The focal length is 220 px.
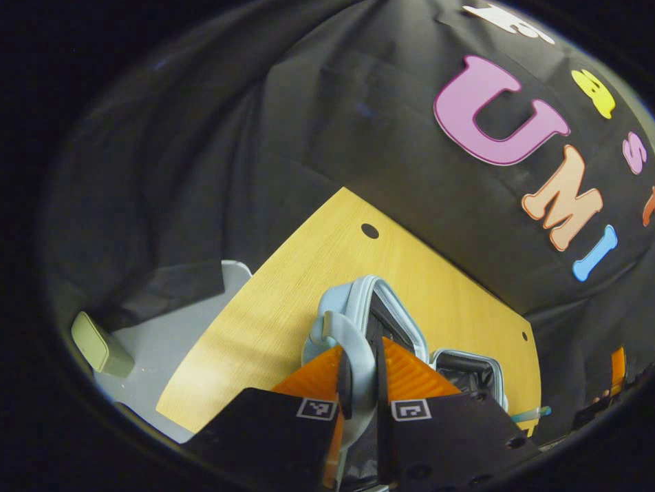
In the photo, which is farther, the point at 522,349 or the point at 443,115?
the point at 522,349

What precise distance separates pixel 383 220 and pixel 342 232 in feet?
0.605

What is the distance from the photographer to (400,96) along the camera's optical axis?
40.2cm

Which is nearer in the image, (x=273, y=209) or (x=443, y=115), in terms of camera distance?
(x=443, y=115)

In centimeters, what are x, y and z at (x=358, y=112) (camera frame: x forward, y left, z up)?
(47.5, -6.2, 39.5)

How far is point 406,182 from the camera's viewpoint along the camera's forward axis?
559mm

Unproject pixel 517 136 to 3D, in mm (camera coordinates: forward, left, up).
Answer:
(324, -446, 323)

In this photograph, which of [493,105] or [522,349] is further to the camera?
[522,349]

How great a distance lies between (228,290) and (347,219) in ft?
2.692

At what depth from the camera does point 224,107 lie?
16.43 inches

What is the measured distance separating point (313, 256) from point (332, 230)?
0.109 m

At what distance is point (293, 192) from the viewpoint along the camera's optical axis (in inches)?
27.90

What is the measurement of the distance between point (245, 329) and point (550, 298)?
113.6 cm

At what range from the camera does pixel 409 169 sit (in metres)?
0.530

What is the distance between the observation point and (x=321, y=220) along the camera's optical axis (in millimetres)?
521

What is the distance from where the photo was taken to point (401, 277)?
503mm

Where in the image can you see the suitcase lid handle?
[348,342]

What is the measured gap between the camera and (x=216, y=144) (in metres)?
0.518
